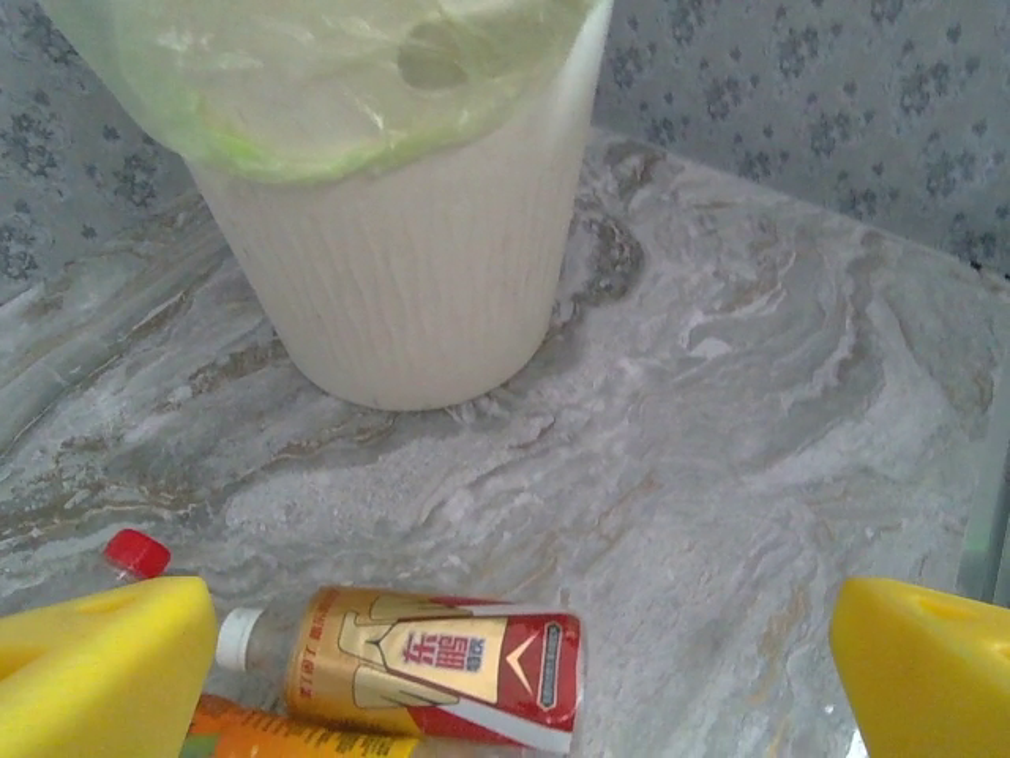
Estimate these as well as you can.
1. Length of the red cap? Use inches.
1.3 inches
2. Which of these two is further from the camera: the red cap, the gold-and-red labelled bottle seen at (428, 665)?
the red cap
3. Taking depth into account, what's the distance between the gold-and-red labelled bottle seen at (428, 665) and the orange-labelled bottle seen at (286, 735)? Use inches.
2.8 inches
